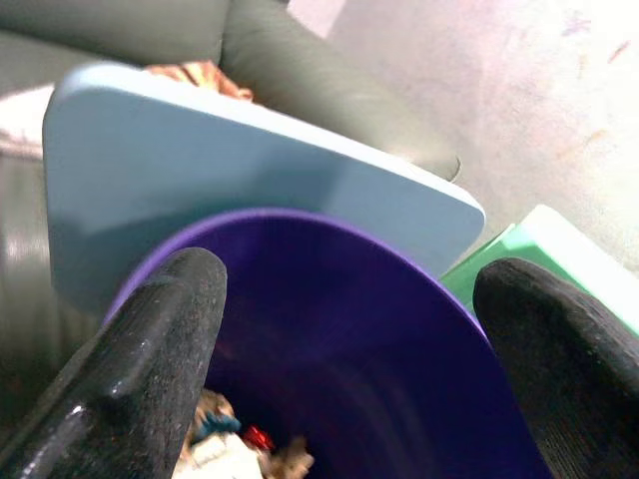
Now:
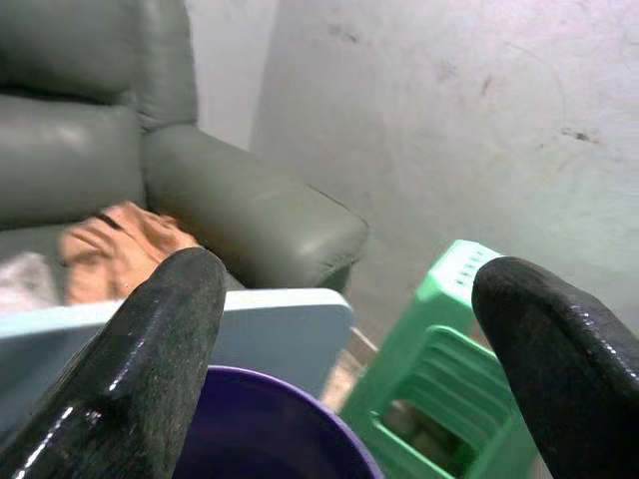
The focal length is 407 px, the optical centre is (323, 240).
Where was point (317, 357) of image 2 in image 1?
[427, 265]
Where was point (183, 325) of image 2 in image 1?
on the gripper
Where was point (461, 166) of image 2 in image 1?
[556, 133]
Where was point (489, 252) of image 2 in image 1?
[568, 225]
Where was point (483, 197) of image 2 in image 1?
[569, 171]
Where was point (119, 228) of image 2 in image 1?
[197, 84]
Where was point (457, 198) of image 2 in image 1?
[539, 165]
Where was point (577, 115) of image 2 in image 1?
out of view
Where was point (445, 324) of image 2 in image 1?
hidden
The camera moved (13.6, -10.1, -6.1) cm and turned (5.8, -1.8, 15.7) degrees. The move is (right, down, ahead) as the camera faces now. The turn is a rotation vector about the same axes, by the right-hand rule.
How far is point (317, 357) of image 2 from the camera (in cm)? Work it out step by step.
Same point in image 1: (427, 265)
Lens distortion: small
With the camera's turn undone = (427, 265) rotated by (-5.8, 1.8, -15.7) degrees = (450, 275)
Parallax in x = 450 - 317 = 133 px
Pixels from centre = 450 - 323 = 127 px
Depth = (focal length × move right - pixels from centre × move ahead) / parallax = (407 × 13.6 - 127 × (-6.1)) / 133 = (5535.2 - (-774.7)) / 133 = 6309.9 / 133 = 47.4 cm
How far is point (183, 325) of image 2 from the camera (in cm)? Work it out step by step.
Same point in image 1: it moves with the camera, so can't triangulate
Depth ≈ 7.2 cm
